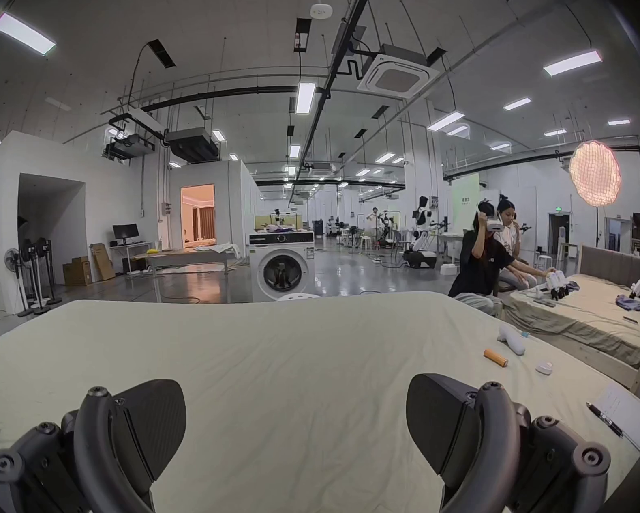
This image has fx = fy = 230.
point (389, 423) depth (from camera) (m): 0.30
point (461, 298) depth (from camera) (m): 1.42
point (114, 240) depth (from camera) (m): 4.23
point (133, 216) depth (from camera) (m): 4.97
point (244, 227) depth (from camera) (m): 6.71
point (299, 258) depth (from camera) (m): 2.04
